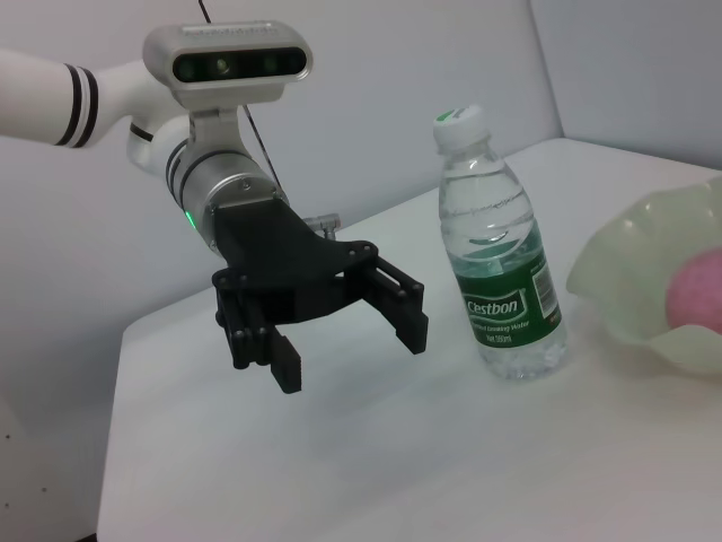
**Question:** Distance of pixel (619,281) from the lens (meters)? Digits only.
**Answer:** 0.457

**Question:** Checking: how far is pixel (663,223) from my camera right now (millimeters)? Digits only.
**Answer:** 486

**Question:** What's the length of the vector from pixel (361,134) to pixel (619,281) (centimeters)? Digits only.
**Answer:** 46.8

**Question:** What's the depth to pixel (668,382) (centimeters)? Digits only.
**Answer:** 40.7

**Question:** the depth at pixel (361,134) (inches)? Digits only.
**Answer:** 33.6

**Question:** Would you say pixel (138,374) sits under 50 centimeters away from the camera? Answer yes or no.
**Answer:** No

